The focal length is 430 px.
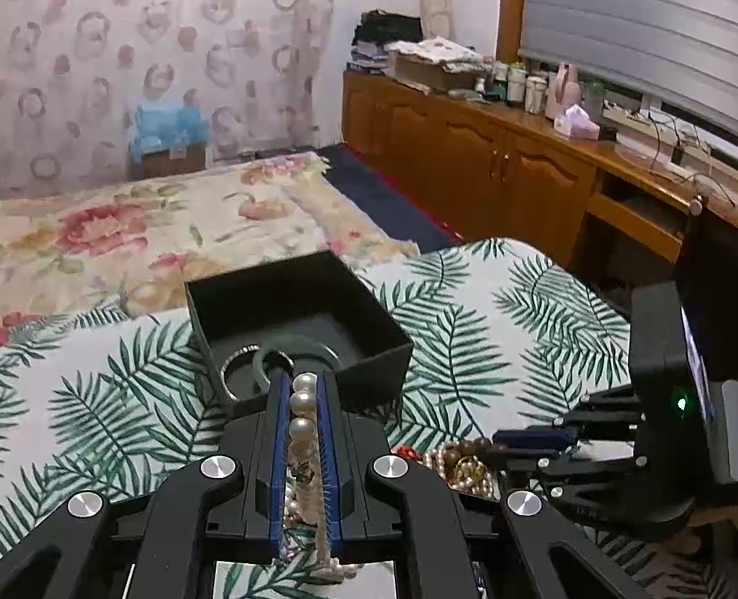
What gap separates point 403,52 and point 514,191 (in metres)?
0.792

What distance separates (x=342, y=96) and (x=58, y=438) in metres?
2.337

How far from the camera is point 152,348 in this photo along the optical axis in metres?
0.322

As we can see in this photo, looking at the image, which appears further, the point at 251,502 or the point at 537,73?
the point at 537,73

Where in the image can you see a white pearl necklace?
[302, 416]

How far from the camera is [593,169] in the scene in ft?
3.935

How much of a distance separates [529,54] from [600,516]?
2.073 metres

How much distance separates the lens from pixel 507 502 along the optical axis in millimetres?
73

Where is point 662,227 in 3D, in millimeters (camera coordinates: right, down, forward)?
(886, -193, 1054)

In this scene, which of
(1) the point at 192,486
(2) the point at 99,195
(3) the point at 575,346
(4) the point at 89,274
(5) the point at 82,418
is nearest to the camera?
(1) the point at 192,486

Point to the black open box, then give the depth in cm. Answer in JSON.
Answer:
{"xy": [297, 318], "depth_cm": 37.3}

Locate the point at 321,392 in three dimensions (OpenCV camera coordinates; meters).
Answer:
(-0.012, 0.025, 0.112)

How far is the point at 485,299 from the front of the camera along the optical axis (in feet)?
1.419

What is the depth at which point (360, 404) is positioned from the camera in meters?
0.297

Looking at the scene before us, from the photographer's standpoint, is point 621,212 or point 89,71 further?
point 89,71

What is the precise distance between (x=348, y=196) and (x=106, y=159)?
1293 millimetres

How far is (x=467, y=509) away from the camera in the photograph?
77 mm

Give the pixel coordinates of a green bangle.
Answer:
[297,360]

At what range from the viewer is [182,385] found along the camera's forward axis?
30.0 cm

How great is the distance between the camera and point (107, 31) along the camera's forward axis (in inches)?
53.95
